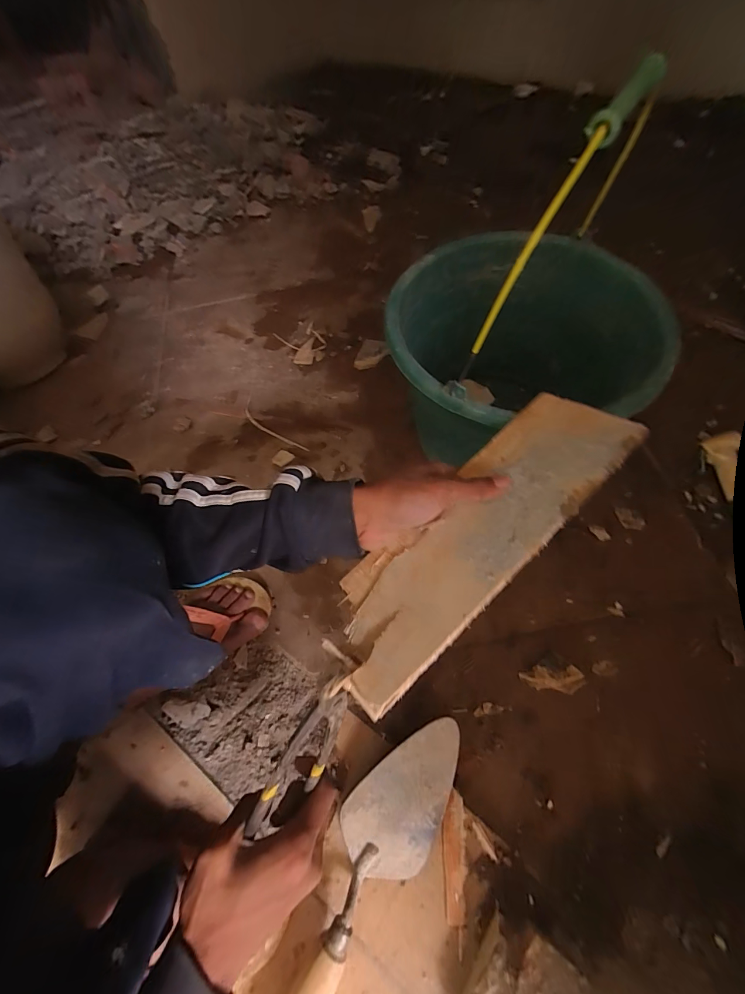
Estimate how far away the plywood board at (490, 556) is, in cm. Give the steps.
Edges: (605, 413), (345, 687)
Real size ≈ 28.3 cm
Size in the image = √((605 - 345)² + (687 - 413)²) = 378 px
Focal length ≈ 370 px
Distance from the camera = focal length × real size / size in the image = 370 × 28.3 / 378 = 27.7 cm
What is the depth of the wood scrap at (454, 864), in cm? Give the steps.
Edges: (452, 791), (460, 961)
Real size ≈ 16.9 cm
Size in the image = √((460 - 452)² + (961 - 791)²) = 170 px
Distance from the camera = focal length × real size / size in the image = 370 × 16.9 / 170 = 36.8 cm
